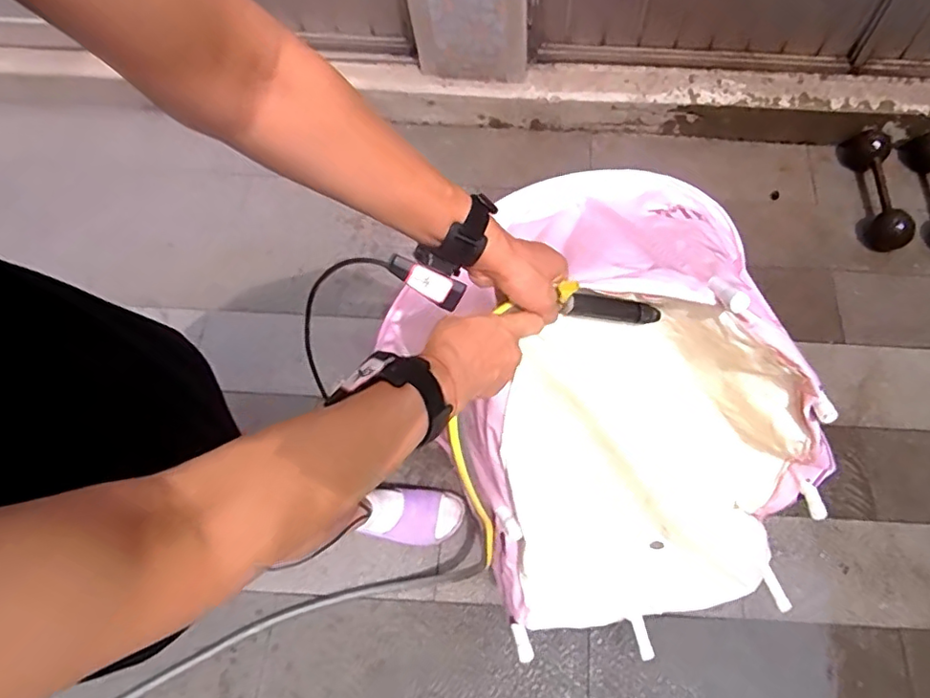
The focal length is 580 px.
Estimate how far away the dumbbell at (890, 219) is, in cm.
152.4
